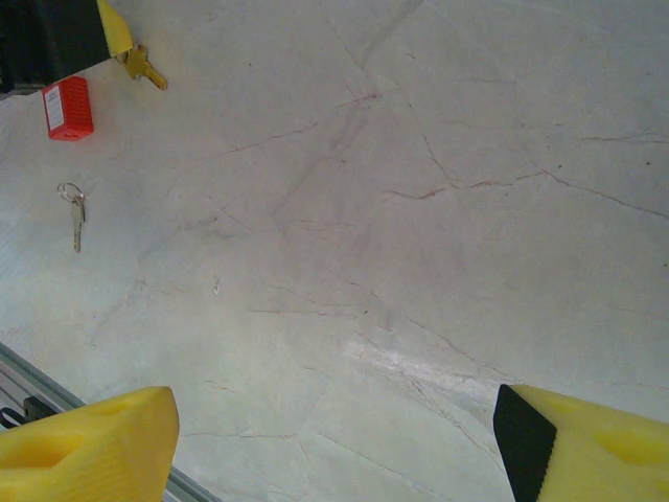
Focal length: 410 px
The distance from the camera to the spot at 389,137 comes out to 7.5 inches.
The z-distance from the camera to the spot at 326,369 is 9.0 inches.
In this image, the depth of the spot at 547,394 is roughly 3.3 inches.
The spot at 141,229 lies at a distance from the spot at 212,114 of about 4.6 inches.
Of the spot at 212,114 and the spot at 141,229, nearest the camera position is the spot at 212,114.
The spot at 33,146 lies at roughly 16.3 inches from the camera.
The spot at 287,341 lies at roughly 9.6 inches from the camera.
